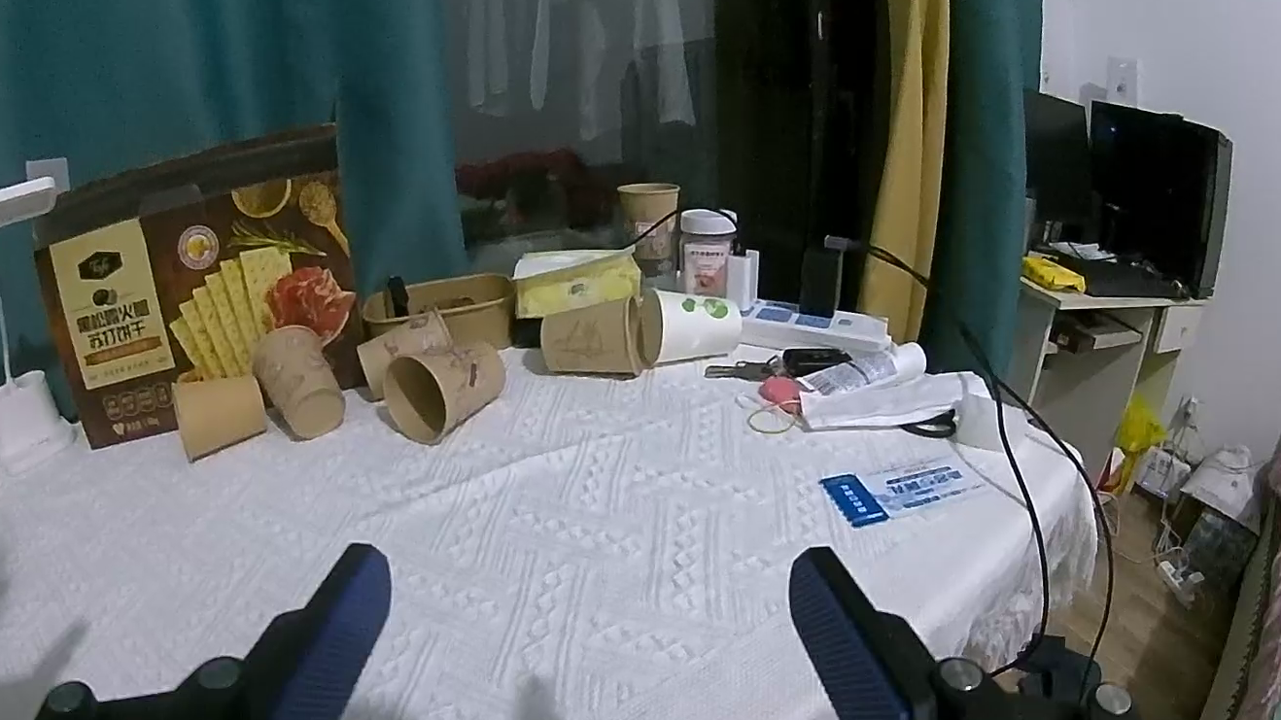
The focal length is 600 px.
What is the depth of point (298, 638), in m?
0.08
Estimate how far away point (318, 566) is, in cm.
33.3
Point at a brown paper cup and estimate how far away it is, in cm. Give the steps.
Pixel: (433, 389)
Edges: (387, 405), (503, 385)
Apparent size = √((503 − 387)² + (405 − 385)²) = 118 px
Physical size ≈ 10.1 cm
Distance from the camera = focal length × physical size / apparent size = 600 × 10.1 / 118 = 51.4 cm
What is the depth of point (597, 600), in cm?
30.8
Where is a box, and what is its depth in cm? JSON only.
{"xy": [169, 265], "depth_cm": 44.1}
